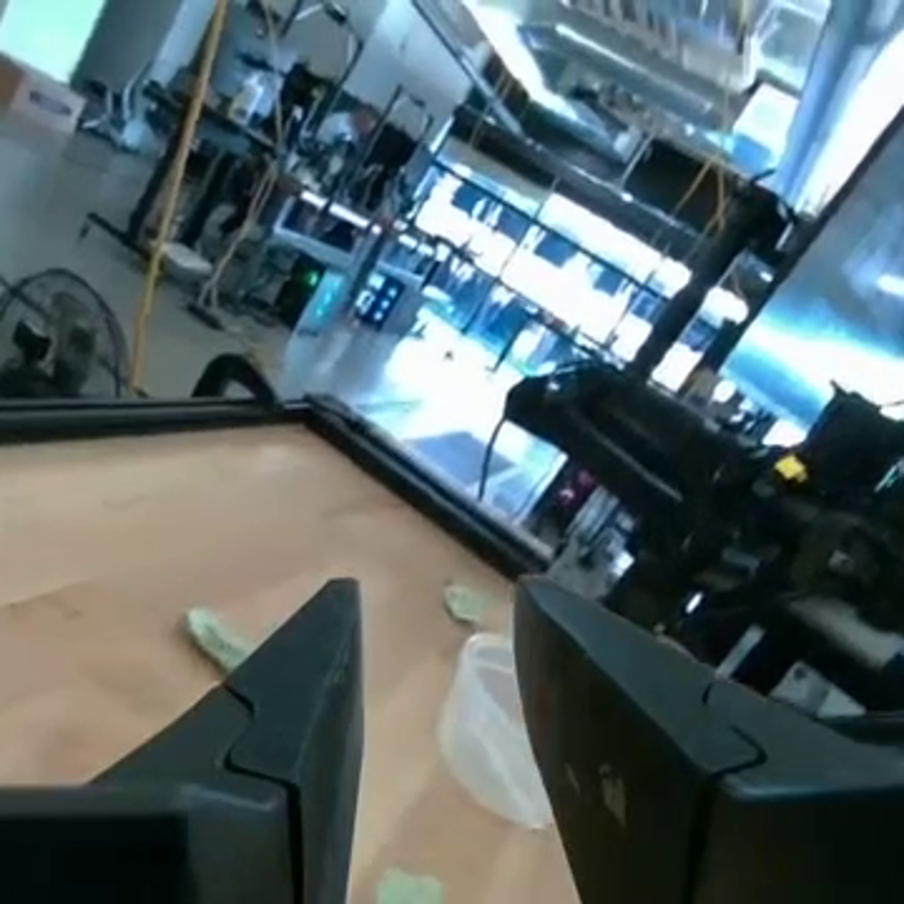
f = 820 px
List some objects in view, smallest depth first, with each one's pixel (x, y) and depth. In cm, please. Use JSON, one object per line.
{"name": "green sticky note", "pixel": [219, 641], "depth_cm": 41.6}
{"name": "white plastic cup", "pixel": [483, 731], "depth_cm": 41.7}
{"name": "green sticky note", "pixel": [468, 606], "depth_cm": 63.8}

